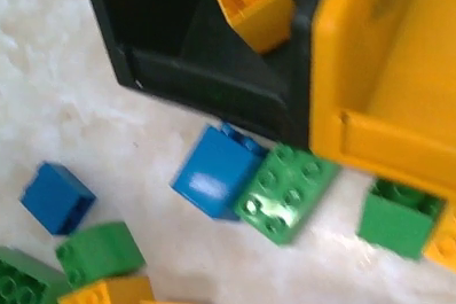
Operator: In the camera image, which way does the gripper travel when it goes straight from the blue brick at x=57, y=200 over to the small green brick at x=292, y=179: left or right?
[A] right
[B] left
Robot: A
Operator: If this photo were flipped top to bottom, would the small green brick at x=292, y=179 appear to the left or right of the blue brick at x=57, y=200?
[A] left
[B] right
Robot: B
